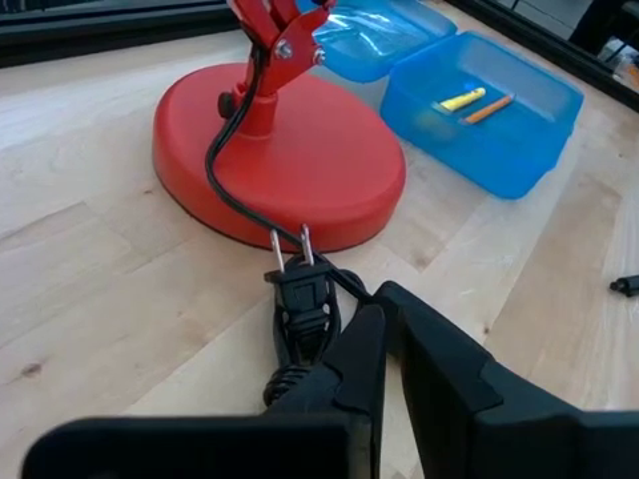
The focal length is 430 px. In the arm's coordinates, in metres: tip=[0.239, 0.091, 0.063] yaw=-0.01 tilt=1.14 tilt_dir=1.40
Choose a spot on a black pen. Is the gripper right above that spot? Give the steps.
Black pen: pixel (631, 285)
Going straight down, the gripper lands at: (304, 430)
Error right in the image: about 0.215 m
Error up in the image: about 0.116 m
Image right, in the arm's axes = (cos(yaw), sin(yaw)) = (cos(-0.01), sin(-0.01)) = (1.000, -0.010)
Image up, in the arm's axes = (-sin(yaw), cos(yaw)) = (0.010, 1.000)
Move = error right * image right + error up * image up = 0.215 * (1.000, -0.010) + 0.116 * (0.010, 1.000) = (0.216, 0.114) m
Goal = tip + move = (0.239, 0.091) + (0.216, 0.114) = (0.455, 0.205) m
Length of the move = sqrt(0.216^2 + 0.114^2) = 0.244 m
Lined up (within 0.02 m)? 0.244 >= 0.02, so no
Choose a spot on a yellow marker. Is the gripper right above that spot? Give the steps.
Yellow marker: pixel (463, 100)
Going straight down, the gripper lands at: (304, 430)
Error right in the image: about 0.125 m
Error up in the image: about 0.307 m
Image right, in the arm's axes = (cos(yaw), sin(yaw)) = (cos(-0.01), sin(-0.01)) = (1.000, -0.010)
Image up, in the arm's axes = (-sin(yaw), cos(yaw)) = (0.010, 1.000)
Move = error right * image right + error up * image up = 0.125 * (1.000, -0.010) + 0.307 * (0.010, 1.000) = (0.128, 0.306) m
Goal = tip + move = (0.239, 0.091) + (0.128, 0.306) = (0.367, 0.397) m
Length of the move = sqrt(0.128^2 + 0.306^2) = 0.332 m
Lined up (within 0.02 m)? 0.332 >= 0.02, so no
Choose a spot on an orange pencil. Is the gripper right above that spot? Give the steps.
Orange pencil: pixel (486, 112)
Going straight down, the gripper lands at: (304, 430)
Error right in the image: about 0.150 m
Error up in the image: about 0.304 m
Image right, in the arm's axes = (cos(yaw), sin(yaw)) = (cos(-0.01), sin(-0.01)) = (1.000, -0.010)
Image up, in the arm's axes = (-sin(yaw), cos(yaw)) = (0.010, 1.000)
Move = error right * image right + error up * image up = 0.150 * (1.000, -0.010) + 0.304 * (0.010, 1.000) = (0.153, 0.302) m
Goal = tip + move = (0.239, 0.091) + (0.153, 0.302) = (0.392, 0.393) m
Length of the move = sqrt(0.153^2 + 0.302^2) = 0.339 m
Lined up (within 0.02 m)? 0.339 >= 0.02, so no
